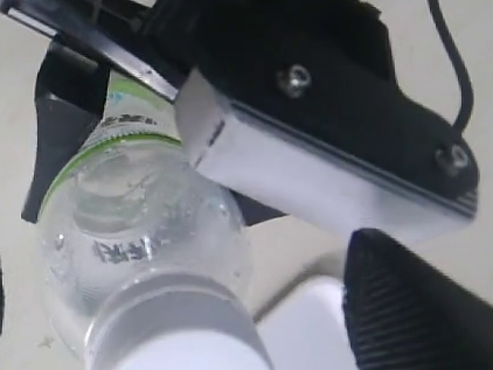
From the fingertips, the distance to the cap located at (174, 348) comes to 14 mm.
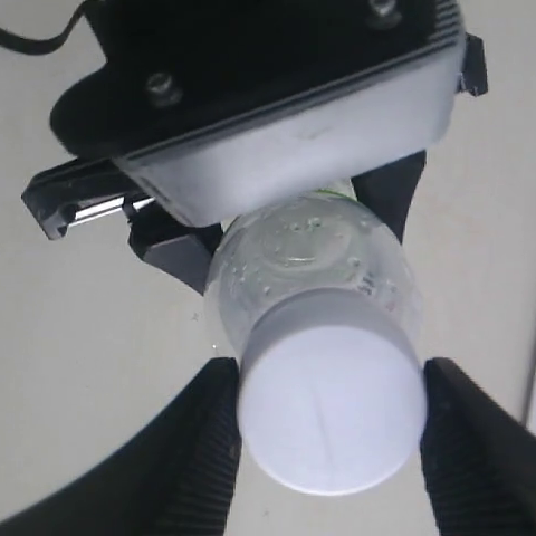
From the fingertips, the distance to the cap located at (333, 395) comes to 16 mm.
